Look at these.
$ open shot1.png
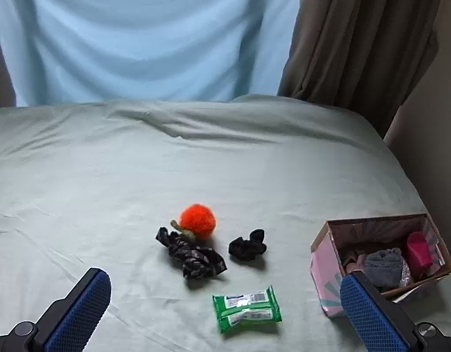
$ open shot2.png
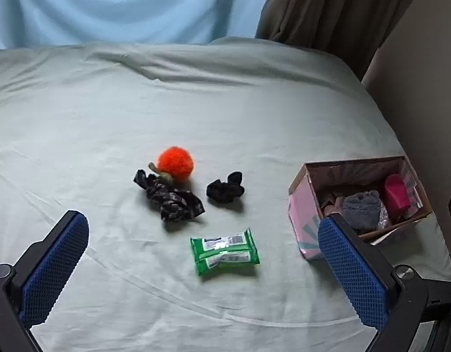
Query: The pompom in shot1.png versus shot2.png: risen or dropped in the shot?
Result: dropped
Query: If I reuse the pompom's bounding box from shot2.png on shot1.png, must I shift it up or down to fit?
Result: down
